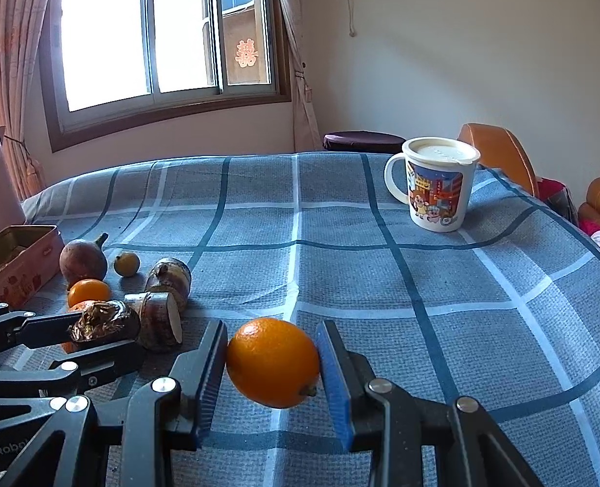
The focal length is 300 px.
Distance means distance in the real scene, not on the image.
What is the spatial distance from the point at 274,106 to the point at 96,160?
55.21 inches

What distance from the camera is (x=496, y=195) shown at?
33.2 cm

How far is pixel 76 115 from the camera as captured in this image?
0.957m

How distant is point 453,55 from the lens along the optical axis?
1699 mm

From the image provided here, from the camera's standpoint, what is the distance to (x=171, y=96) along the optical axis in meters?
1.389

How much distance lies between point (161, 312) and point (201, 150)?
1625mm

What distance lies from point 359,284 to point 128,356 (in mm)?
188

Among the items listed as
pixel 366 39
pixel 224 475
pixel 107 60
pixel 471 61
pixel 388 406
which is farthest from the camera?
pixel 366 39

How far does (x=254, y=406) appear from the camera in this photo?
14.8cm

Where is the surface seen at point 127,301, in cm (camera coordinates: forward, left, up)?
(17.4, 11.5, -3.9)

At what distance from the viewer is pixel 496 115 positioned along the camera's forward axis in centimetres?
173.9

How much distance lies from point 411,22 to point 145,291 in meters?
2.524

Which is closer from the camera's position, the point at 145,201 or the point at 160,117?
the point at 145,201

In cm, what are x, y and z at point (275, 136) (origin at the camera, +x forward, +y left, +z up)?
(217.4, 17.7, 81.9)

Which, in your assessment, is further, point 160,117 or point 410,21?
point 410,21

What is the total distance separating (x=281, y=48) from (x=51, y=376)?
2483mm

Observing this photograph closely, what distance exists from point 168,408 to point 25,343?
0.410 feet

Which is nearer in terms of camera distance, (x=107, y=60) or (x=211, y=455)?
(x=211, y=455)

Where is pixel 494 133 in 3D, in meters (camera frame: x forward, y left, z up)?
(1.068, -0.882, 0.488)

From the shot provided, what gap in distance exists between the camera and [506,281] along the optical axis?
24.1cm

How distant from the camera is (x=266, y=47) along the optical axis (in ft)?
6.330

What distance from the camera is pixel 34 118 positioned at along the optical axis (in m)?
0.748

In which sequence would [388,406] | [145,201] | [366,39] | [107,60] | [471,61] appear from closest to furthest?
[388,406]
[145,201]
[107,60]
[471,61]
[366,39]
